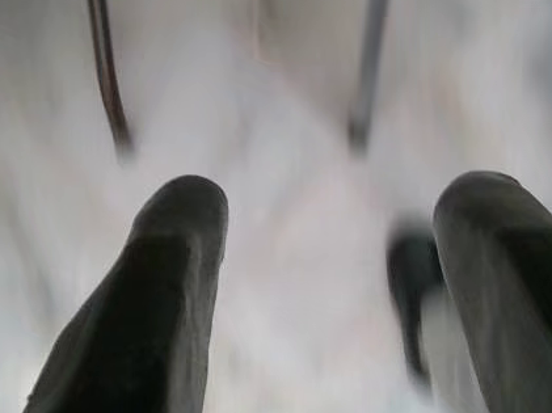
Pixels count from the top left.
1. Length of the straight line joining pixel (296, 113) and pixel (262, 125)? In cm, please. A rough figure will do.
4
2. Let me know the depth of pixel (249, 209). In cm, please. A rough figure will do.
64
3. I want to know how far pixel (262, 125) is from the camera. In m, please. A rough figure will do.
0.62
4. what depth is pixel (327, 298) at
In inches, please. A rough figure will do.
25
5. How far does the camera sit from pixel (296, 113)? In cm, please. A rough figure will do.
62
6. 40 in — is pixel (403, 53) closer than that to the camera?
yes
